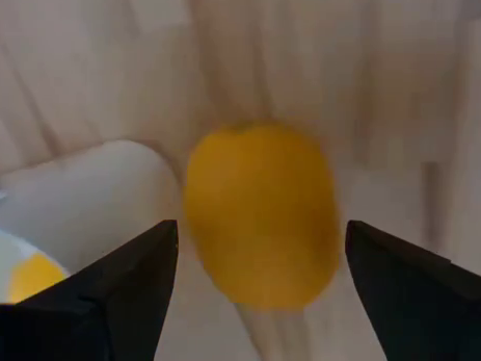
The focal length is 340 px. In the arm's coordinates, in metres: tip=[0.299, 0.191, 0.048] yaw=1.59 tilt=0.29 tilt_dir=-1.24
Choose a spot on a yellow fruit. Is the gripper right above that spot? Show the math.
Yellow fruit: pixel (259, 190)
Spot straight below the gripper: (283, 198)
Offset right in the picture: about -0.010 m
Offset up in the picture: about 0.003 m
Picture right, in the arm's axes = (cos(yaw), sin(yaw)) = (cos(1.59), sin(1.59)) = (-0.019, 1.000)
Picture up, in the arm's axes = (-sin(yaw), cos(yaw)) = (-1.000, -0.019)
Move = offset right * picture right + offset up * picture up = -0.010 * (-0.019, 1.000) + 0.003 * (-1.000, -0.019) = (-0.003, -0.010) m
Target = tip + move = (0.299, 0.191) + (-0.003, -0.010) = (0.296, 0.181) m
Distance to move = sqrt((-0.003)^2 + (-0.010)^2) = 0.010 m
Lined up (within 0.02 m)? 0.010 < 0.02, so yes
